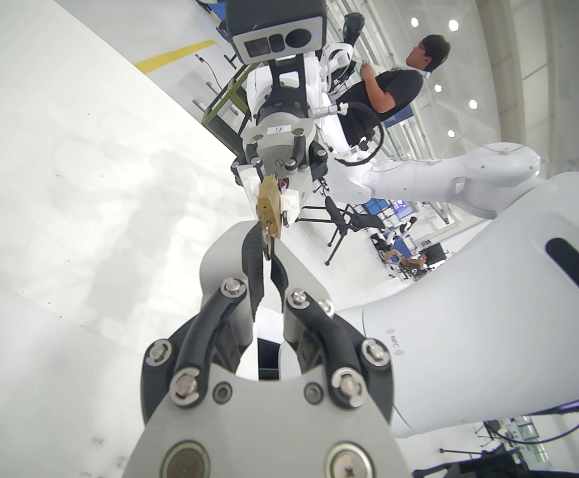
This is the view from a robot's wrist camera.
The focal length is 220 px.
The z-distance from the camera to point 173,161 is 41 cm.
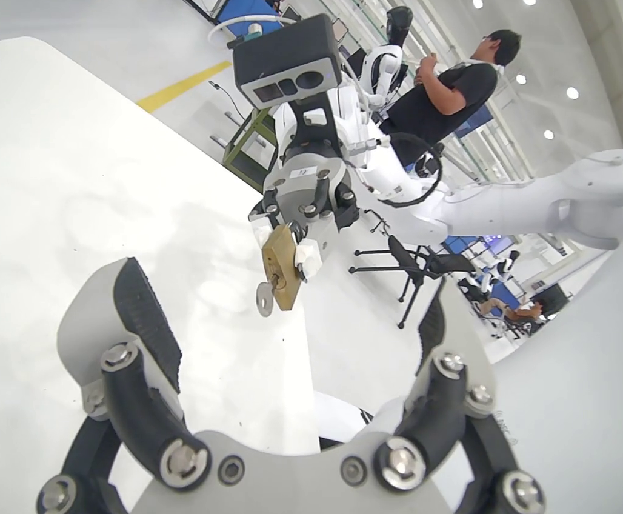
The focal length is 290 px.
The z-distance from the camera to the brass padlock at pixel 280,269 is 17 cm.
